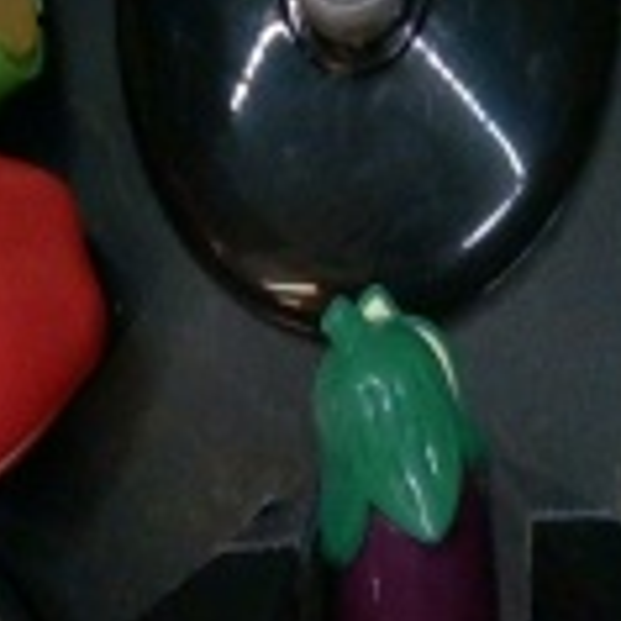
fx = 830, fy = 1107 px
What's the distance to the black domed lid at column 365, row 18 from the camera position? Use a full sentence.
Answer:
The black domed lid at column 365, row 18 lies at roughly 17.0 cm from the camera.
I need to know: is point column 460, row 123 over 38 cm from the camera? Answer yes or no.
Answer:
no
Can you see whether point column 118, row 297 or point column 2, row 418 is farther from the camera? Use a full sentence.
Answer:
Between point column 2, row 418 and point column 118, row 297, the one that lies farther from the camera is point column 118, row 297.
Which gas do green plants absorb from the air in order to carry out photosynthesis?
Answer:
Green plants absorb carbon dioxide from the air for photosynthesis.
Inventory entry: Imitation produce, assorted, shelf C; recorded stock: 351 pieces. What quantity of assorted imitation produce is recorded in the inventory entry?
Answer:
The recorded stock is 351 pieces.
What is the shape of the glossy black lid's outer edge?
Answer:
The outer edge of the lid is rounded.
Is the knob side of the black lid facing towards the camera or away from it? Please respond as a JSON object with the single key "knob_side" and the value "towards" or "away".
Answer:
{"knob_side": "towards"}
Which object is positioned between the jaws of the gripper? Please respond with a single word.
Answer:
Eggplant
